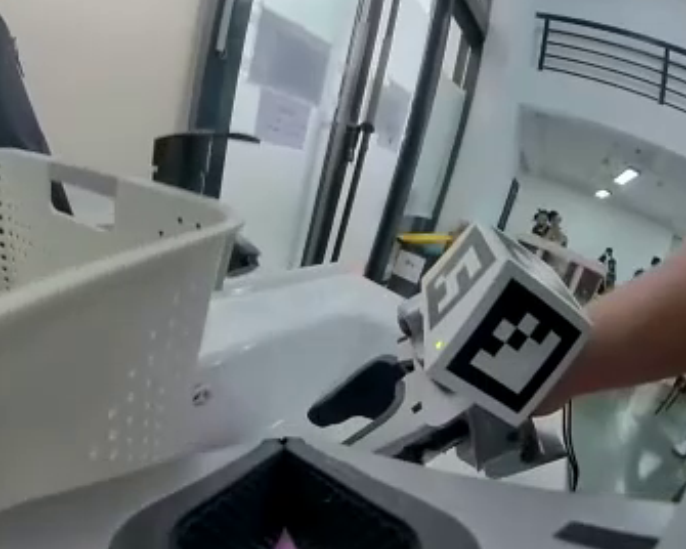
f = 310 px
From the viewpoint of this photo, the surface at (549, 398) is 0.163 m away.
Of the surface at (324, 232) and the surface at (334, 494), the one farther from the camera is the surface at (324, 232).
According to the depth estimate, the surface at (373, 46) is 1.418 m from the camera.
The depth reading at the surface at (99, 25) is 0.561 m.
